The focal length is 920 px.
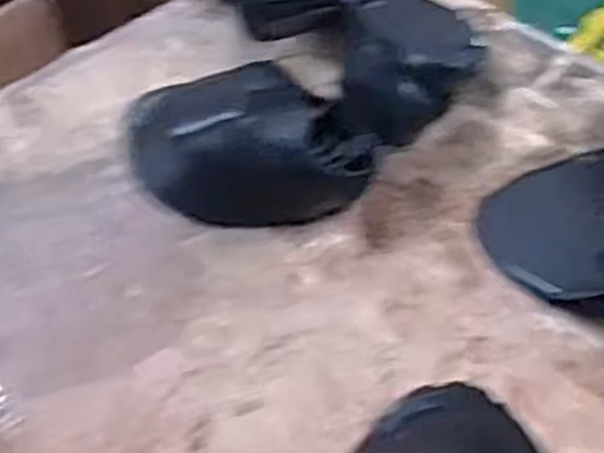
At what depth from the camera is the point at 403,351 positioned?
0.809 meters

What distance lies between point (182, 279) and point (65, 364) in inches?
4.72

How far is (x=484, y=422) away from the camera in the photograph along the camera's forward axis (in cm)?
74.4

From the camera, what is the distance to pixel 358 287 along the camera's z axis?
0.850 meters

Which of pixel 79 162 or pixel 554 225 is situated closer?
pixel 554 225

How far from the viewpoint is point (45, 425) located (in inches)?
30.76

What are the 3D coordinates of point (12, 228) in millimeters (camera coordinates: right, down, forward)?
(-269, -2, 912)

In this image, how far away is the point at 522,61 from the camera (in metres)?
1.034

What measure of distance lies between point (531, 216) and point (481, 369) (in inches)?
6.70

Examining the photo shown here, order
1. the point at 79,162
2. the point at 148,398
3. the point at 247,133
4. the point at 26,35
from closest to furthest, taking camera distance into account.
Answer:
the point at 148,398, the point at 247,133, the point at 79,162, the point at 26,35

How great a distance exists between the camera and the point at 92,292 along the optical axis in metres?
0.862

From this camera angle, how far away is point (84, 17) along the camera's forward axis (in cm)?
176.7

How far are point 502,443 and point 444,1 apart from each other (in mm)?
594

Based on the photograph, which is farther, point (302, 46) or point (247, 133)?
point (302, 46)

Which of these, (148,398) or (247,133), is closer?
(148,398)

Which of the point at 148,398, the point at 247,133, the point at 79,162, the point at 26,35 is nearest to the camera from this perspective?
the point at 148,398

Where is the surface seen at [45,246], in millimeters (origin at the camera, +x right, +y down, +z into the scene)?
(-234, 15, 895)

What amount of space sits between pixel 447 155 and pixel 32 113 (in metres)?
0.436

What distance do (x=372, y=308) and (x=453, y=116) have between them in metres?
0.246

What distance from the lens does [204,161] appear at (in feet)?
2.925

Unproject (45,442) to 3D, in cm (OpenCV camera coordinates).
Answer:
(-19.6, 16.5, 77.3)

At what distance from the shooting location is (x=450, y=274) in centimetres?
85.3

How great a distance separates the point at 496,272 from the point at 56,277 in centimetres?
40.1
